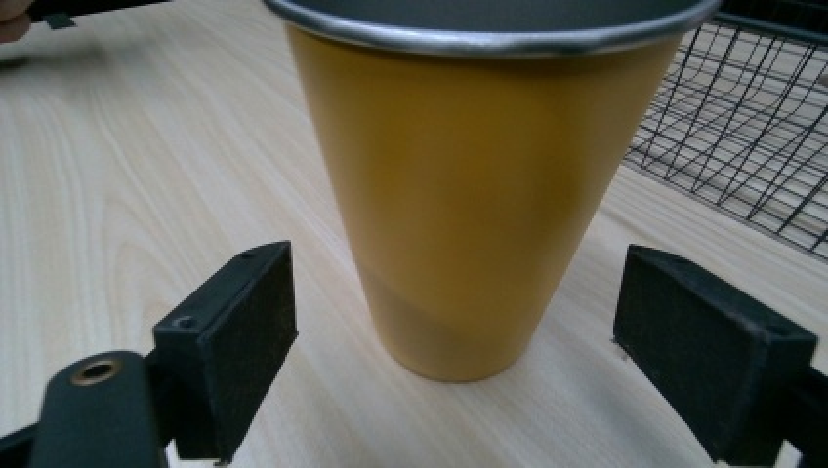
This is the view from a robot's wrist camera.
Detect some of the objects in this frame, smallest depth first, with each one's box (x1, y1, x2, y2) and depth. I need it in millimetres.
yellow metal cup: [266, 0, 717, 382], 73 mm
black wire basket: [625, 0, 828, 261], 260 mm

